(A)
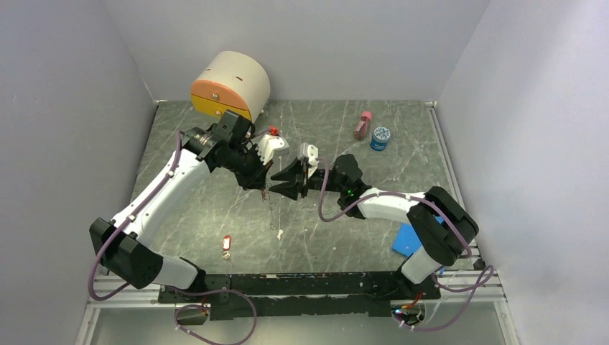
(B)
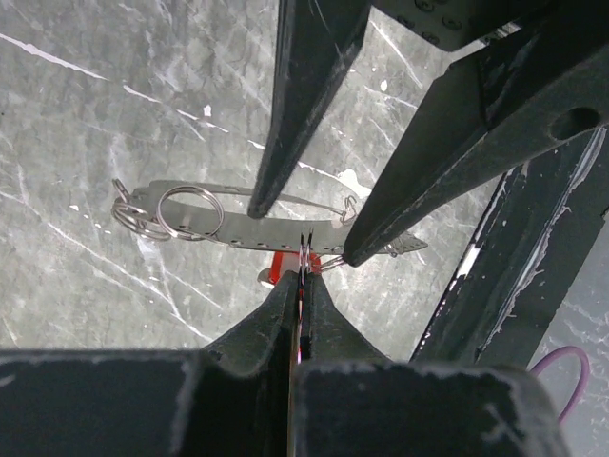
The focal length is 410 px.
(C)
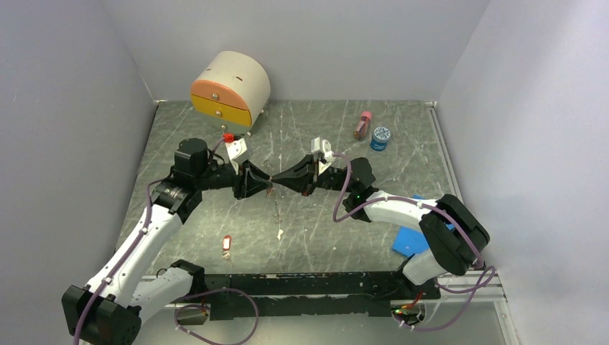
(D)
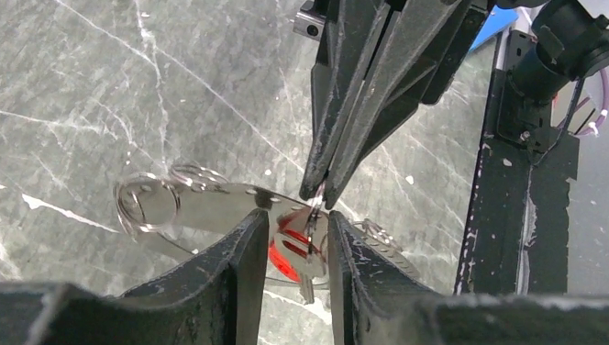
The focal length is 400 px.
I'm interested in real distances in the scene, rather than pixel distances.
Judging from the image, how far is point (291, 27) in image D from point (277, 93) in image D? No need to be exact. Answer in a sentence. The distance is about 11 centimetres.
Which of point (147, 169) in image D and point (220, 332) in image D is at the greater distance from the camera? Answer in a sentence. Point (147, 169) in image D is the more distant one.
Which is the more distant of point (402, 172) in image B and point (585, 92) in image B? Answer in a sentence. That would be point (402, 172) in image B.
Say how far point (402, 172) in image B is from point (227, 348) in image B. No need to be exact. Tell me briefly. Straight line: 7 centimetres.
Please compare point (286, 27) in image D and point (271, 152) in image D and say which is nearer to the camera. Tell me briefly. Point (271, 152) in image D, I think.
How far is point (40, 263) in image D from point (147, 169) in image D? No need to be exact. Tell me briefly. Roughly 13 centimetres in a straight line.
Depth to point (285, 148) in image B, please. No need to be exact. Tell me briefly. Maybe 11 centimetres.
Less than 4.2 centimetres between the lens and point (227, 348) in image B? No.
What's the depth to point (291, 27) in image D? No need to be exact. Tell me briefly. 53 centimetres from the camera.
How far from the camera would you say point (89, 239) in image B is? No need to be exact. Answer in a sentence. It's 33 centimetres away.
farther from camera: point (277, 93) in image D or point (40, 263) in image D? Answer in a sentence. That would be point (277, 93) in image D.
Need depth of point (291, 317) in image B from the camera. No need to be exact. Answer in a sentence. It's about 10 centimetres away.
